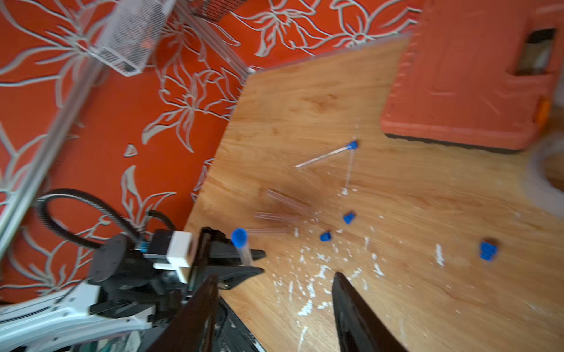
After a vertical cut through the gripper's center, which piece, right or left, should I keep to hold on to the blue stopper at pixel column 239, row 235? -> left
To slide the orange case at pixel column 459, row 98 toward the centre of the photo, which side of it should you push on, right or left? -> right
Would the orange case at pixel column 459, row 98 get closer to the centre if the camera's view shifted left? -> no
